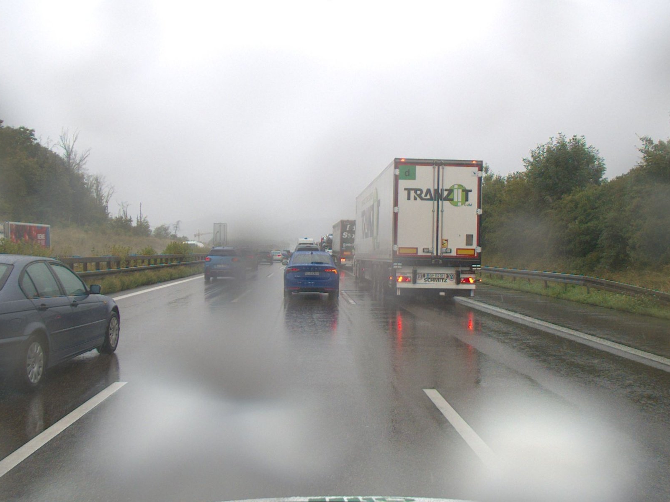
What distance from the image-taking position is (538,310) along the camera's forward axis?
19.1 meters

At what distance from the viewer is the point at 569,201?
34218 mm

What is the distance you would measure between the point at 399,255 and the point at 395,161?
2.62m

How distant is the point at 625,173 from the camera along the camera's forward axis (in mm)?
30534

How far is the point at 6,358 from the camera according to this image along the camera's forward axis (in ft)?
21.2

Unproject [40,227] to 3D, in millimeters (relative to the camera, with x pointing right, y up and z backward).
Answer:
(-21892, 1675, -50053)

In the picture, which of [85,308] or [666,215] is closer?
[85,308]

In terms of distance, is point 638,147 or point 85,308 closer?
point 85,308

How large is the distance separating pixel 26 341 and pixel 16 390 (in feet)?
1.51

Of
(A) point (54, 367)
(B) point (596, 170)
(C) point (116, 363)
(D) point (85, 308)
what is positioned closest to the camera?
(A) point (54, 367)

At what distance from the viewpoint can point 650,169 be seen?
26.2m

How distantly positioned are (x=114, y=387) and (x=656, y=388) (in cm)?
613

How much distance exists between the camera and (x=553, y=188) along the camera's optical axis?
122 ft

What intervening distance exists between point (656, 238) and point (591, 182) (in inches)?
460

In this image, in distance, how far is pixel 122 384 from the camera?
7.73 meters

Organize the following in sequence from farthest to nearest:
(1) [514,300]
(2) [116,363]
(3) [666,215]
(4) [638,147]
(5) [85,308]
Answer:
1. (4) [638,147]
2. (3) [666,215]
3. (1) [514,300]
4. (2) [116,363]
5. (5) [85,308]

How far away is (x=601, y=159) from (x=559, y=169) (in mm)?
2648

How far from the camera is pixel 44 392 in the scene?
259 inches

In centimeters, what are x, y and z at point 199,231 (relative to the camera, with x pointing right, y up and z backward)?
(-1282, 173, -6371)

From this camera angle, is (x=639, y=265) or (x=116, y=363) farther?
(x=639, y=265)

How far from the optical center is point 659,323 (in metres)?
17.7

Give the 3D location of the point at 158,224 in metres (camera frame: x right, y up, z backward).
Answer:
(-16.38, 2.34, -62.74)

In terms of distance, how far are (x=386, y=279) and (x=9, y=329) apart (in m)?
14.0
